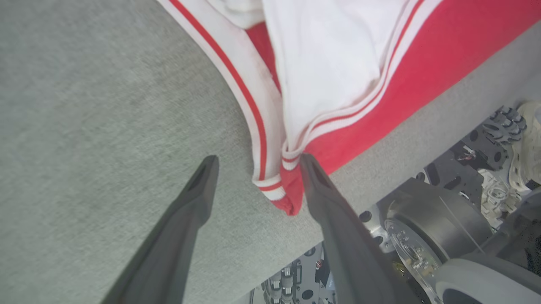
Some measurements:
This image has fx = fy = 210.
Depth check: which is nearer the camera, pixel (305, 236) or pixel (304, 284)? pixel (305, 236)
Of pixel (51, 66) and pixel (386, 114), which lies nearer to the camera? pixel (51, 66)
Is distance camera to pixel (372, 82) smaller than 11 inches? yes
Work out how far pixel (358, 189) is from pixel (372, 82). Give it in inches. 3.4
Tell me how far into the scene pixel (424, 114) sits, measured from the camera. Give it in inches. 6.3
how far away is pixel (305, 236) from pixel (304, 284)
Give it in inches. 13.6
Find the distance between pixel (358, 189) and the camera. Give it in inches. 6.6
